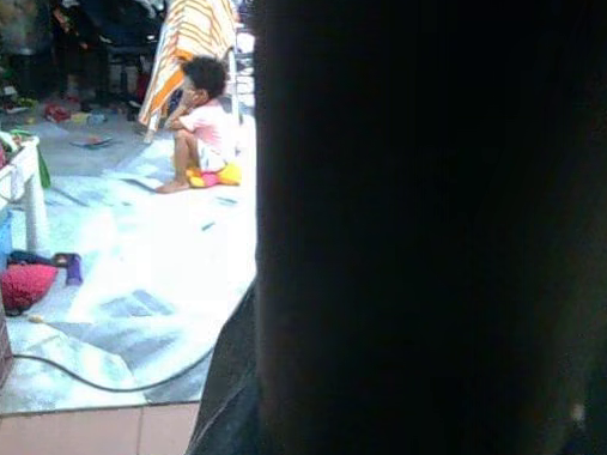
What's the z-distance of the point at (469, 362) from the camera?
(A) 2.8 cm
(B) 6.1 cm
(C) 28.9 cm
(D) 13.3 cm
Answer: B
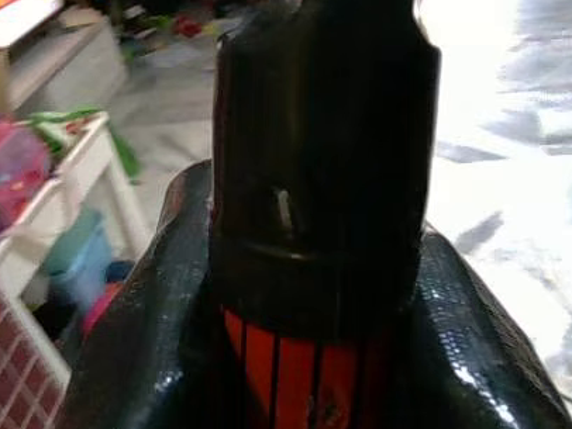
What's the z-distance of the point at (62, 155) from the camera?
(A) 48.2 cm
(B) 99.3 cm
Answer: B
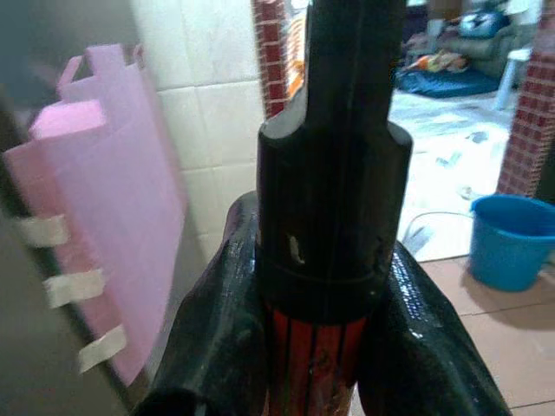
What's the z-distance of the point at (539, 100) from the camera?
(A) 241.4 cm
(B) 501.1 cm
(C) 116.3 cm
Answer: C
